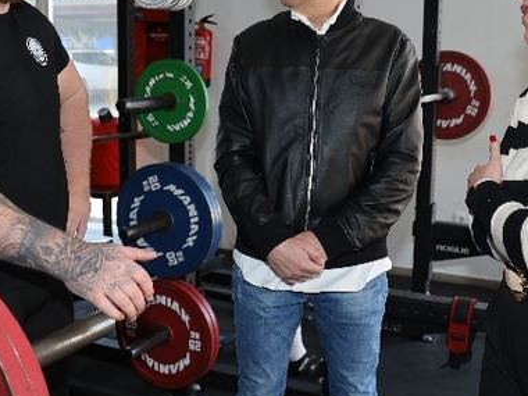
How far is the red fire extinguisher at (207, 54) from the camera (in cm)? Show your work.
Opposite edges: (213, 14), (207, 86)
Physical span ≈ 39.2 cm
Apparent span = √((213 - 207)² + (86 - 14)²) = 72 px
Focal length ≈ 790 px
Depth = focal length · physical span / apparent span = 790 · 39.2 / 72 = 430.1 cm
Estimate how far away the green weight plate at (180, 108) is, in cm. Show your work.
Opposite edges: (171, 58), (171, 144)
Physical span ≈ 25.1 cm
Apparent span = 144 - 58 = 86 px
Depth = focal length · physical span / apparent span = 790 · 25.1 / 86 = 230.6 cm
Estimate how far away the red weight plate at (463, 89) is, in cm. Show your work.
Opposite edges: (462, 52), (456, 140)
Physical span ≈ 37.8 cm
Apparent span = √((462 - 456)² + (140 - 52)²) = 88 px
Depth = focal length · physical span / apparent span = 790 · 37.8 / 88 = 339.3 cm
